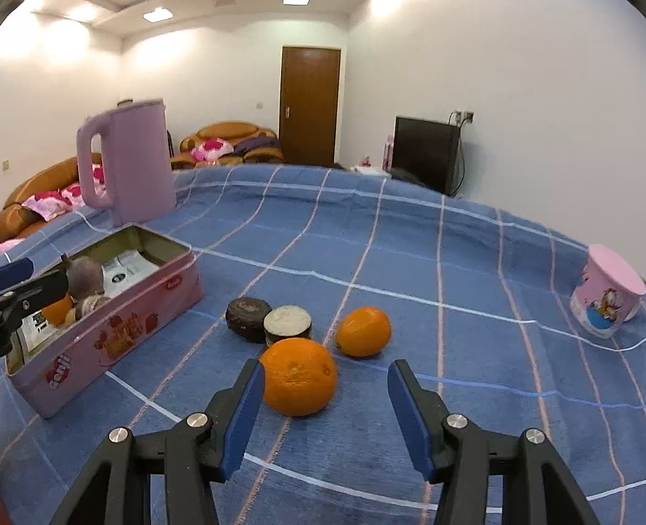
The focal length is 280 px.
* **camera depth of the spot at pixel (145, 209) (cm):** 41.1
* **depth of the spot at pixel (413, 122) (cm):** 168.4
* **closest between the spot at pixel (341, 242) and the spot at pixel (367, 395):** spot at pixel (367, 395)
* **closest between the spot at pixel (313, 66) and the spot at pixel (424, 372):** spot at pixel (424, 372)
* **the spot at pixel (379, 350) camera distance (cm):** 18.5
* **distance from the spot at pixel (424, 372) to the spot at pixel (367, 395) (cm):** 4.7
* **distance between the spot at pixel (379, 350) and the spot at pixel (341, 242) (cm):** 18.7
